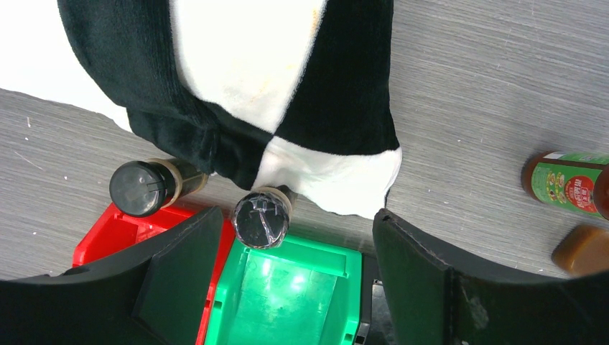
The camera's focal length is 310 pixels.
Quick sanity check: is the dark bottle at (149, 183) closer than 0.095 m to the end effector tips?
a: Yes
b: No
b
Along the line the hand is pointing, how far ahead of the fingertips does the green tray at (286, 300) lie?
a: 0.05 m
b: 0.01 m
c: 0.02 m
d: 0.03 m
d
Which direction, left or right, aligns the end effector with the green tray at (286, 300)?
a: left
b: right
a
The red tray at (119, 230): still ahead of the fingertips after they advance 0.1 m in the direction they face?
a: No
b: Yes
a
Is the red tray at (119, 230) left or right of the gripper, and by how much?
a: 0.17 m to the right
b: 0.17 m to the left
b
